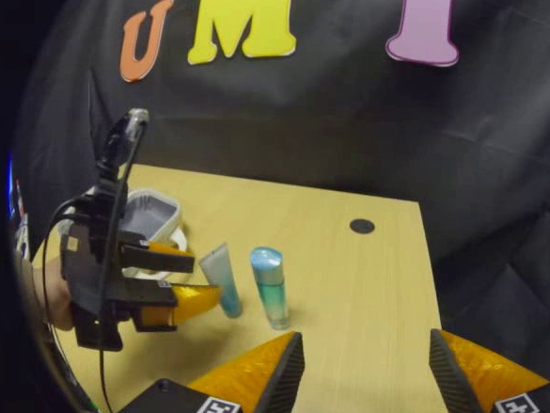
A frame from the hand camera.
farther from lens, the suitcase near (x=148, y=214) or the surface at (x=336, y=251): the suitcase near (x=148, y=214)
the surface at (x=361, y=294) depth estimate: 41.4cm
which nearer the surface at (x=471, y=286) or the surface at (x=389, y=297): the surface at (x=389, y=297)
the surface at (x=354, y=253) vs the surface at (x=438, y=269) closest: the surface at (x=354, y=253)
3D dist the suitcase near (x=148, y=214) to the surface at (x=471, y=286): 97.6cm
